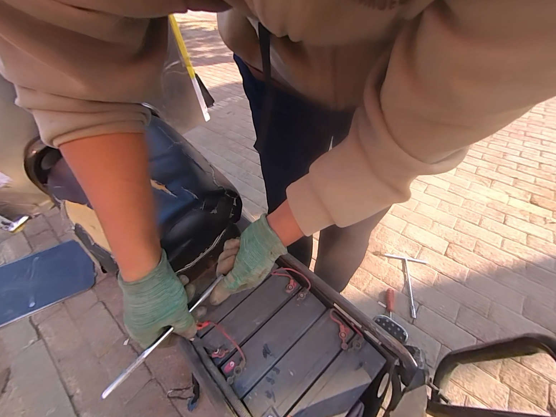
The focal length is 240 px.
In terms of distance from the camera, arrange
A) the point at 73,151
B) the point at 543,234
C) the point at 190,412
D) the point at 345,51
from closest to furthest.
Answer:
the point at 73,151
the point at 345,51
the point at 190,412
the point at 543,234

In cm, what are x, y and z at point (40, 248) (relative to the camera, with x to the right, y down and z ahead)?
(-112.7, 19.1, 112.3)

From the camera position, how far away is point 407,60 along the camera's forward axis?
0.586 feet

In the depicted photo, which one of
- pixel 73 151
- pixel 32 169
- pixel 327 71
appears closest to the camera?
pixel 73 151

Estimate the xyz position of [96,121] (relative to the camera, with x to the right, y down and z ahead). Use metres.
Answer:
(-0.179, -0.086, 0.233)

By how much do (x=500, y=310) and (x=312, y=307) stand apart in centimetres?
85.0

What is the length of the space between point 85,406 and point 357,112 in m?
1.06

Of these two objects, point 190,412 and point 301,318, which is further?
point 190,412

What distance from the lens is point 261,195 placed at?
144.6 cm

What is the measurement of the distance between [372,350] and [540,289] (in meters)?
0.97

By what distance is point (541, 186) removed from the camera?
56.19 inches

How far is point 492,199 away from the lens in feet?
4.48

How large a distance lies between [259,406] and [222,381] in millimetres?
86

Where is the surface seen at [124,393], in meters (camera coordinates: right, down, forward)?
(-0.472, 0.569, 0.727)

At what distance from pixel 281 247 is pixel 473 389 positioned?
884 millimetres

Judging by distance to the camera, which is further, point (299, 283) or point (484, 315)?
point (484, 315)

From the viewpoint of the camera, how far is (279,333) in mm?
543

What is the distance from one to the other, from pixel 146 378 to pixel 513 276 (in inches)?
57.69

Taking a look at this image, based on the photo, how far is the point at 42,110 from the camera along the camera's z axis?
22.0 cm

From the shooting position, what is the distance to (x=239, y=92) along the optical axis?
7.799 ft

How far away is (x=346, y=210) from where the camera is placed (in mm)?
304

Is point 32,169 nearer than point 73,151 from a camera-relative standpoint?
No

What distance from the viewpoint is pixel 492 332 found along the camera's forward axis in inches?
33.36
